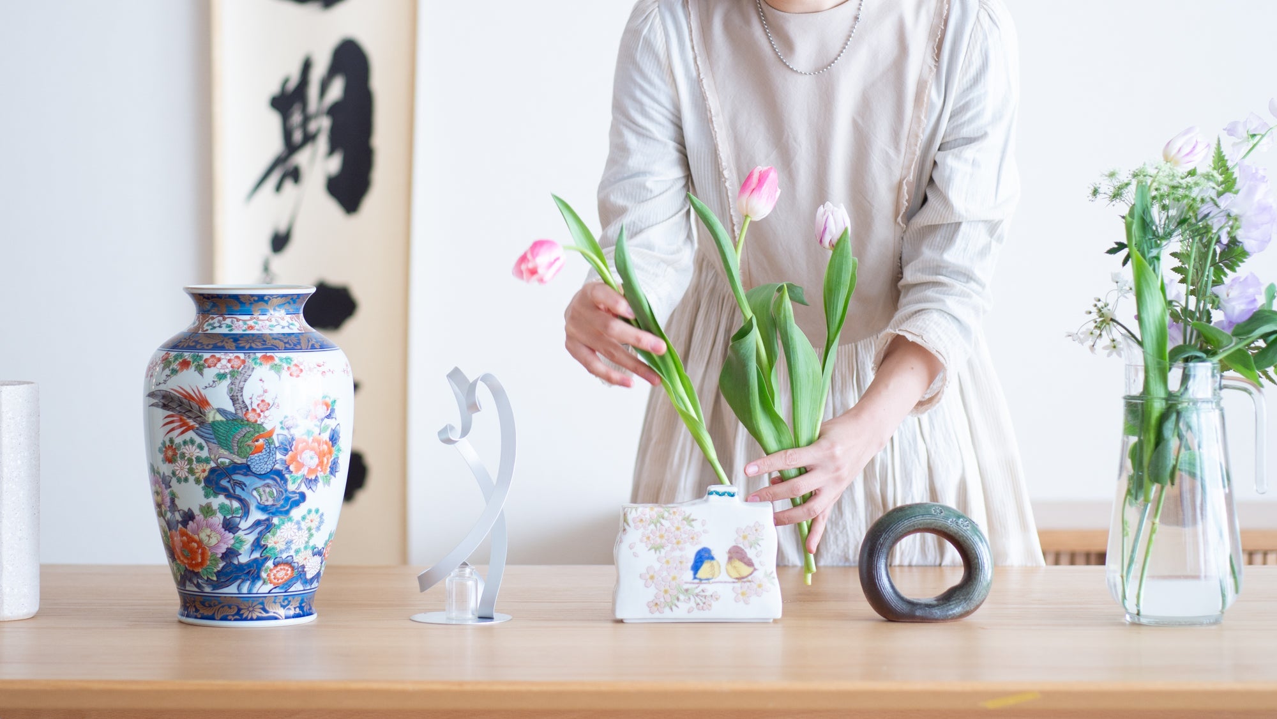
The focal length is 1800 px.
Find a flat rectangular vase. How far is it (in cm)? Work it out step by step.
Position in the image: (697, 560)
Edge pixels: (617, 567), (775, 554)
Size in the image = √((775 - 617)² + (567 - 554)²) = 159 px
Actual size ≈ 16.2 cm
Distance = focal length · actual size / size in the image = 1800 · 16.2 / 159 = 183.4 cm
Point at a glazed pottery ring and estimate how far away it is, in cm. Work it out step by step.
Position in the image: (935, 526)
Edge pixels: (861, 559), (992, 568)
Size in the image = √((992 - 861)² + (568 - 559)²) = 131 px
Actual size ≈ 13.6 cm
Distance = focal length · actual size / size in the image = 1800 · 13.6 / 131 = 186.9 cm
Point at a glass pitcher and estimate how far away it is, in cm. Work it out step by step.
Position in the image: (1177, 499)
Edge pixels: (1170, 624), (1187, 363)
Size in the image = √((1187 - 1170)² + (624 - 363)²) = 262 px
Actual size ≈ 26.0 cm
Distance = focal length · actual size / size in the image = 1800 · 26.0 / 262 = 178.6 cm
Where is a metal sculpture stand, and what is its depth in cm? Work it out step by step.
Position in the image: (488, 493)
Edge pixels: (470, 623), (485, 375)
Size in the image = √((485 - 470)² + (623 - 375)²) = 248 px
Actual size ≈ 26.1 cm
Distance = focal length · actual size / size in the image = 1800 · 26.1 / 248 = 189.4 cm
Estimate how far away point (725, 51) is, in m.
2.331
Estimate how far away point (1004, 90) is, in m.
2.226
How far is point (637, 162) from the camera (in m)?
2.338
